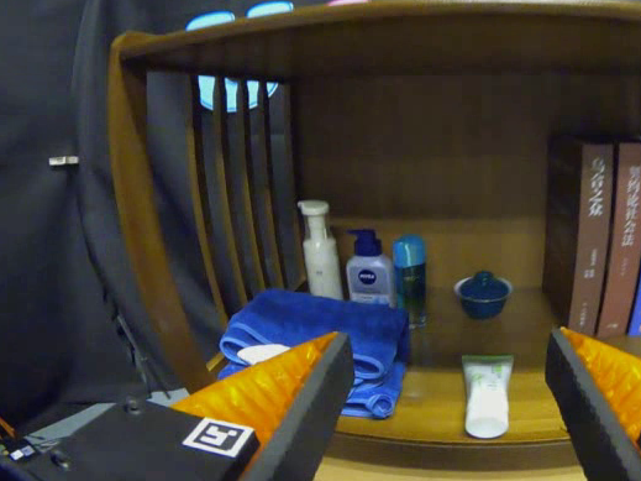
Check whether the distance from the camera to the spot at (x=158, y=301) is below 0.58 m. yes
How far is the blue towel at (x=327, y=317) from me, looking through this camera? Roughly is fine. It's about 0.43 m away.
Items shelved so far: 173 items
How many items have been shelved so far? So far, 173 items have been shelved.
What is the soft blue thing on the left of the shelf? It is a blue towel.
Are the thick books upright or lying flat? The thick books are standing upright.
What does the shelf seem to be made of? Brown wood
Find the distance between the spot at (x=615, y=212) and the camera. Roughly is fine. Depth: 0.33 m.
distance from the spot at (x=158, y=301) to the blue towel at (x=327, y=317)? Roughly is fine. roughly 0.18 m
